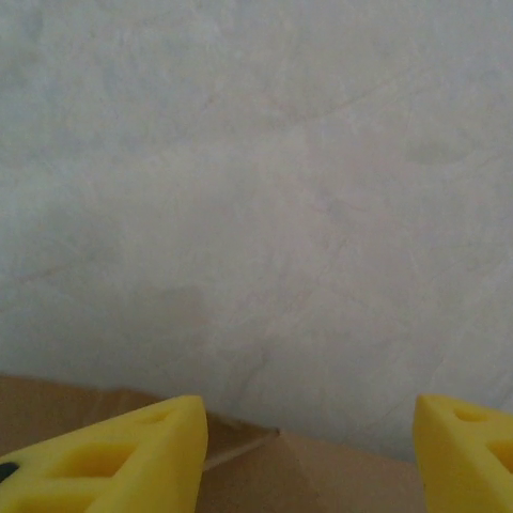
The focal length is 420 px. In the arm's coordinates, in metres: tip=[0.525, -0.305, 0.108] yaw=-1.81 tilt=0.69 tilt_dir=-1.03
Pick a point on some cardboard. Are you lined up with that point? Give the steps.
Cardboard: at (261, 469)
Spot straight below the gripper: (205, 351)
Offset right in the picture ≈ 0.022 m
Offset up in the picture ≈ -0.050 m
Picture right, in the arm's axes = (cos(yaw), sin(yaw)) = (cos(-1.81), sin(-1.81)) = (-0.237, -0.972)
Picture up, in the arm's axes = (-sin(yaw), cos(yaw)) = (0.972, -0.237)
Move = offset right × picture right + offset up × picture up = 0.022 × (-0.237, -0.972) + (-0.050) × (0.972, -0.237) = (-0.054, -0.010) m
Goal = tip + move = (0.525, -0.305) + (-0.054, -0.010) = (0.471, -0.315) m
Length of the move = √((-0.054)² + (-0.010)²) = 0.055 m
Lined up (within 0.02 m)? 0.055 ≥ 0.02, so no
